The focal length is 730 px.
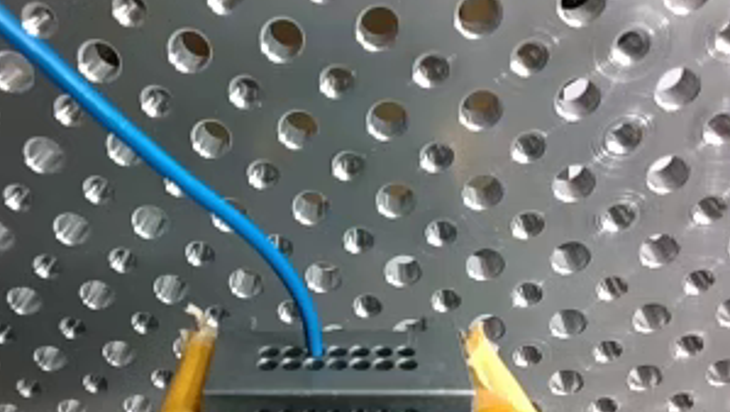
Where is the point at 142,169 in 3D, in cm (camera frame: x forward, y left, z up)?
(17.1, 5.2, 0.9)

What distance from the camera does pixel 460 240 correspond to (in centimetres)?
17.9

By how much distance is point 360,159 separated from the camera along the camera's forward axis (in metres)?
0.172

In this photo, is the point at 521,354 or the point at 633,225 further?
the point at 521,354

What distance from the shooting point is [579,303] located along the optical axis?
0.187 metres

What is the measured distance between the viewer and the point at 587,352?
195mm

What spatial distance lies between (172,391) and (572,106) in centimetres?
10.4

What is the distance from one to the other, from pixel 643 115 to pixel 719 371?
81mm

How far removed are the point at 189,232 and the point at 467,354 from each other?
0.281 ft

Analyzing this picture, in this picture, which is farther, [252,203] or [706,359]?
[706,359]

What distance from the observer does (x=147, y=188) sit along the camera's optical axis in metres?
0.174

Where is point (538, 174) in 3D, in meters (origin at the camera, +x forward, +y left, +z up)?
(0.171, -0.039, 0.007)

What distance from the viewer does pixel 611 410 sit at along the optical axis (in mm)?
206

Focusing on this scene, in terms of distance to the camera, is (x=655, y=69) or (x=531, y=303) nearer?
(x=655, y=69)

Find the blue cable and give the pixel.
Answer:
(172, 171)

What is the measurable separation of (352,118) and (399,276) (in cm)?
4.5

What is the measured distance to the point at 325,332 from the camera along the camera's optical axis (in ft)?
0.406

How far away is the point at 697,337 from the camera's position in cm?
19.5
